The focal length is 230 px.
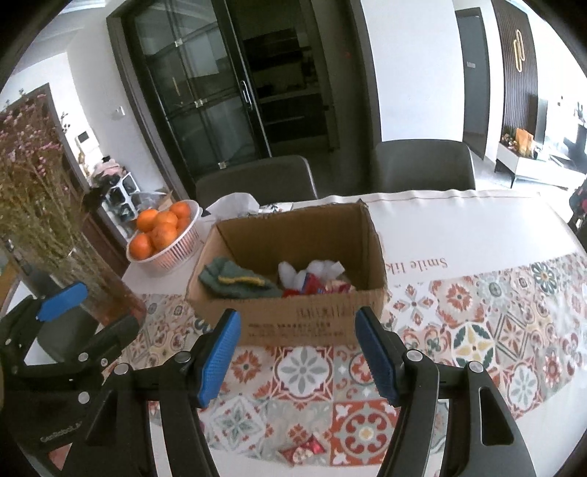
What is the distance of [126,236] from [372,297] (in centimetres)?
218.5

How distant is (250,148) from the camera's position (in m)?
1.408

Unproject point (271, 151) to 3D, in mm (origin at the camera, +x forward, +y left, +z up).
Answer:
(1458, 179, 705)

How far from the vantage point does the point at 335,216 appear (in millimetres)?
320

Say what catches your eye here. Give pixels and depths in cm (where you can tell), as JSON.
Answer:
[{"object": "red packet", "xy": [305, 451]}, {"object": "open cardboard box", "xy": [315, 323], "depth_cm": 25.7}]

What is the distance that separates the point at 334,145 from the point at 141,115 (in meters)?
1.437

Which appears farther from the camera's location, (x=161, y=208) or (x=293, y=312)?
(x=161, y=208)

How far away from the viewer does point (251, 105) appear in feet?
3.857

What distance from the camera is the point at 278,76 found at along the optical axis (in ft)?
7.856

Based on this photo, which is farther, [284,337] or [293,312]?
[284,337]

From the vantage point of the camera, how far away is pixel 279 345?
0.332 m

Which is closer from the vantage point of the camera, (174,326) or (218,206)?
(174,326)

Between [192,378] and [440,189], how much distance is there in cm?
72.9

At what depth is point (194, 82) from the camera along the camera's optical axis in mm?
1050

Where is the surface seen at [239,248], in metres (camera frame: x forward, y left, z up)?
(0.383, 0.099, 0.006)

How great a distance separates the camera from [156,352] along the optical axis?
1.193ft

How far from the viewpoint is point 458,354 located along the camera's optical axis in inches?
10.00

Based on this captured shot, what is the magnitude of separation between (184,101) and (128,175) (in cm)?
74.5
